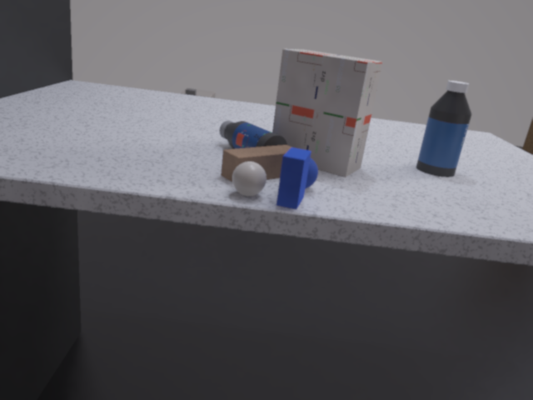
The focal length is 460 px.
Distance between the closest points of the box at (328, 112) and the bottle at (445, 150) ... 10.4 cm
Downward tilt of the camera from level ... 21 deg
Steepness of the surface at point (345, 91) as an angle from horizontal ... 90 deg
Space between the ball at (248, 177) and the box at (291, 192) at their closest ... 1.9 cm
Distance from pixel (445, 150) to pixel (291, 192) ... 31.9 cm
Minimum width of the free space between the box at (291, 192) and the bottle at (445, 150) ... 27.1 cm
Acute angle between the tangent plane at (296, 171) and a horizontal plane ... 90 deg
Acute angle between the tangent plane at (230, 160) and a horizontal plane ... 90 deg
